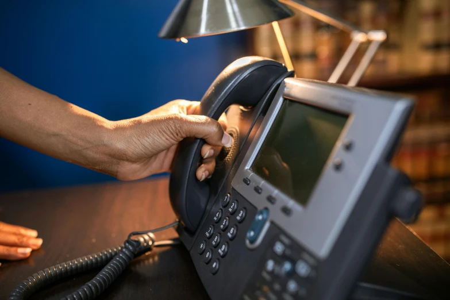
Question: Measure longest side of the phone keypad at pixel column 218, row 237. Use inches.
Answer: I'd say 2.5 in.

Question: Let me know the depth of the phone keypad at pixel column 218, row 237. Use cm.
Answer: Close to 55.2 cm.

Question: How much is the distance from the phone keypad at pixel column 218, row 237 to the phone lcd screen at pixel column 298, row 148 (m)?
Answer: ~0.106 m

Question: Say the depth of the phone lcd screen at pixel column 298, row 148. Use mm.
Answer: Estimated at 513 mm.

